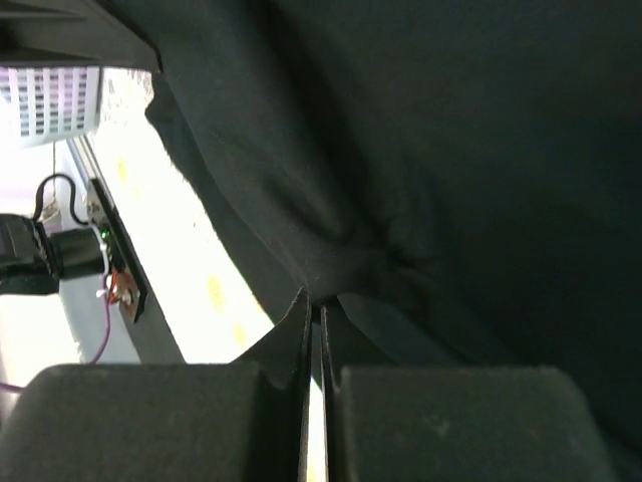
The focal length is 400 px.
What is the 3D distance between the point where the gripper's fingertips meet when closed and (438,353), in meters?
0.05

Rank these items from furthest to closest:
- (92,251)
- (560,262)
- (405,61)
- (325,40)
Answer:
(92,251) > (325,40) > (405,61) > (560,262)

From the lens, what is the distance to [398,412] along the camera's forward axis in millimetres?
32

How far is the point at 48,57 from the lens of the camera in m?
0.19

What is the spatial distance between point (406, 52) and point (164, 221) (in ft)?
0.94

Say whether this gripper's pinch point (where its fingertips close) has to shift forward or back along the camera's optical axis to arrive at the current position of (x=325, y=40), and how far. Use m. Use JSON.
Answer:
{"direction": "forward", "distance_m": 0.025}

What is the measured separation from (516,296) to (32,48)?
0.24m

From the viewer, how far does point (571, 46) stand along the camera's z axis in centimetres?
11.2

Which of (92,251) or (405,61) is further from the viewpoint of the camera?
(92,251)

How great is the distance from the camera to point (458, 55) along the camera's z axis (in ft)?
0.44

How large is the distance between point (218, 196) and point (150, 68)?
0.10m

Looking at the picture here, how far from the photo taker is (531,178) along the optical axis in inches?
4.96

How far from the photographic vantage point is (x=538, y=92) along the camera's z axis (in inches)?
4.72

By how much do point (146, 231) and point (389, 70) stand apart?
327 mm

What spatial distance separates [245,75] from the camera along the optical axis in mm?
175

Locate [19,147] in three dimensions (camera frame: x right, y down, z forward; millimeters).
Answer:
(-319, -104, 412)

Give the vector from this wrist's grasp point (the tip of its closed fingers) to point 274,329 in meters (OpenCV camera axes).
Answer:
(-0.011, 0.003, -0.048)

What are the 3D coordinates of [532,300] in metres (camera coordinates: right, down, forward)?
(0.071, 0.019, 0.133)

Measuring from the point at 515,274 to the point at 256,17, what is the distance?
0.16 metres

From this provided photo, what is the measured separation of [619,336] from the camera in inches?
4.60

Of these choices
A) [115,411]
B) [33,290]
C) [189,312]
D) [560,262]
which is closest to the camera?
[115,411]

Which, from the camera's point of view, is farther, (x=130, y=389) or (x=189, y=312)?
(x=189, y=312)

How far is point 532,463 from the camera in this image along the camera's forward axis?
0.03 m

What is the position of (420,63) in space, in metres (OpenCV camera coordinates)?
(0.037, -0.067, 0.145)

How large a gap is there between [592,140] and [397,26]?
80 mm

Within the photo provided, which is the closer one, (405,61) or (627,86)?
(627,86)

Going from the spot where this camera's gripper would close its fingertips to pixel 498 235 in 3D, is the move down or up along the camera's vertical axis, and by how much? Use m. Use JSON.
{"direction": "up", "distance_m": 0.023}
